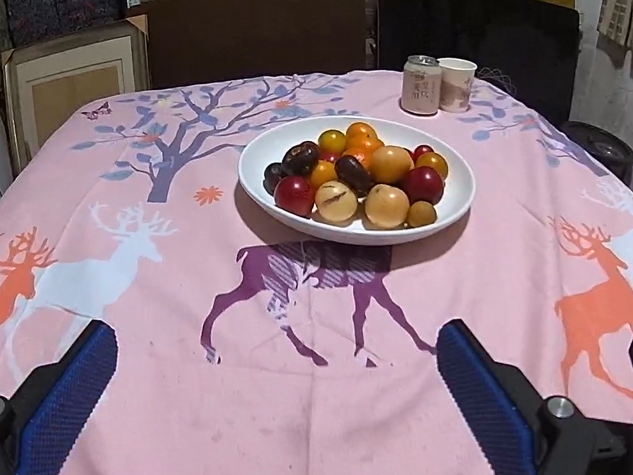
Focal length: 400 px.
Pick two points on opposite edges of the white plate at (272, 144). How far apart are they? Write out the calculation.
Actual size ≈ 25.1 cm
Opposite edges: (238, 167), (474, 192)
Size in pixels = √((474 − 238)² + (192 − 167)²) = 237 px
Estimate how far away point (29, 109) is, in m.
1.329
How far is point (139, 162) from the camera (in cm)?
50.8
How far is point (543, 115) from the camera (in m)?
1.449
